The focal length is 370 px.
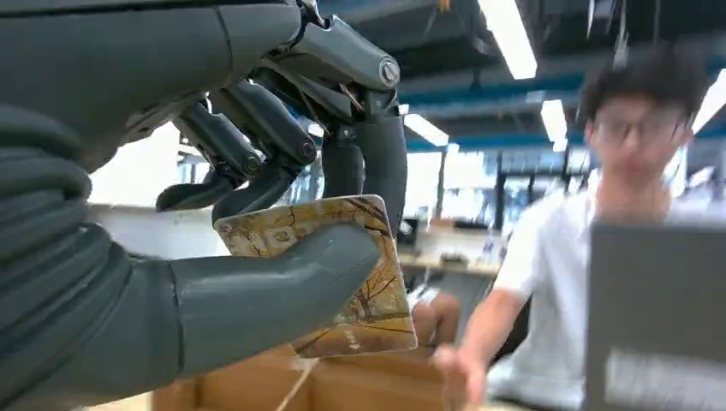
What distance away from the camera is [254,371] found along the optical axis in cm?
30.2

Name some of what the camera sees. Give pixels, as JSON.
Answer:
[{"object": "card", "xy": [367, 290]}]
